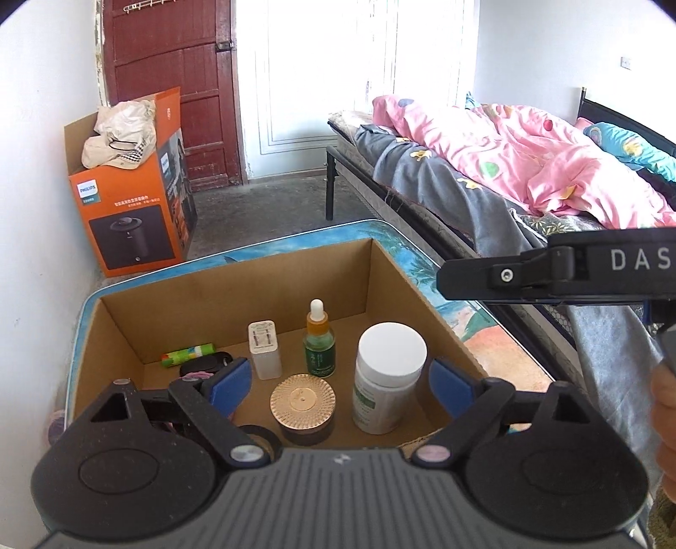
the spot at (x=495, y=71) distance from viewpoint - 2.134 meters.
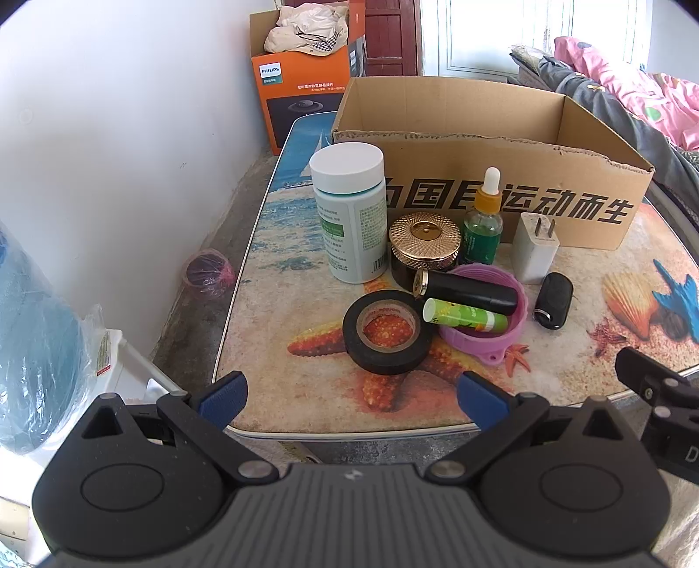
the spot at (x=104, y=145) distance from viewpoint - 0.568 meters.
